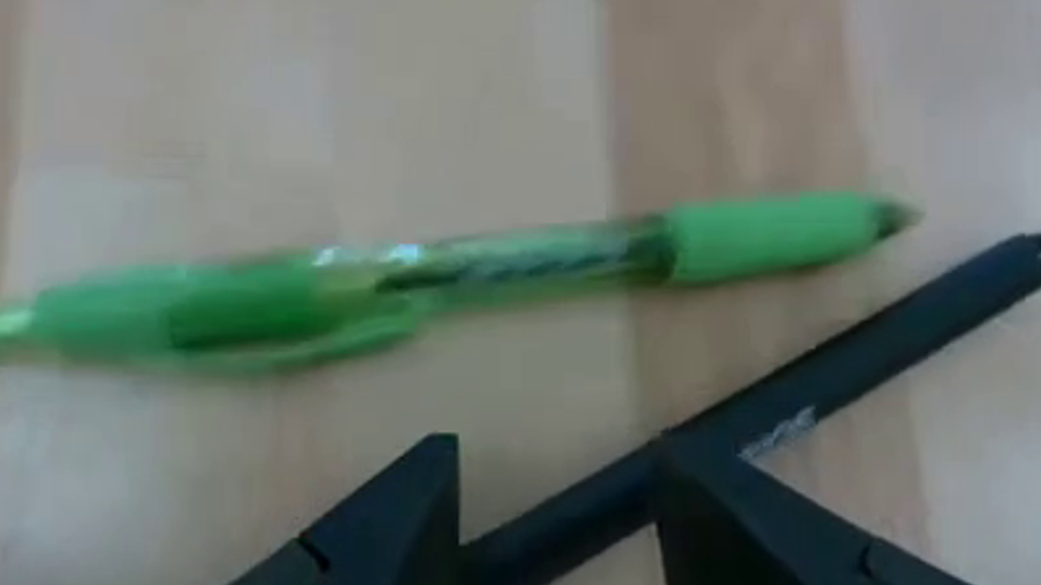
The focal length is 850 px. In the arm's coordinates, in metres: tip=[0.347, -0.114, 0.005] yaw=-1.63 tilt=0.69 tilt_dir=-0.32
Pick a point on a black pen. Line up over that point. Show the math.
Black pen: at (793, 381)
Going straight down, the gripper lands at: (542, 485)
Offset right in the picture ≈ 0.038 m
Offset up in the picture ≈ 0.015 m
Picture right, in the arm's axes = (cos(yaw), sin(yaw)) = (cos(-1.63), sin(-1.63)) = (-0.059, -0.998)
Picture up, in the arm's axes = (-sin(yaw), cos(yaw)) = (0.998, -0.059)
Move = offset right * picture right + offset up * picture up = 0.038 * (-0.059, -0.998) + 0.015 * (0.998, -0.059) = (0.013, -0.039) m
Goal = tip + move = (0.347, -0.114) + (0.013, -0.039) = (0.360, -0.153) m
Length of the move = sqrt(0.013^2 + (-0.039)^2) = 0.041 m
Already lined up (within 0.02 m)? 0.041 >= 0.02, so no
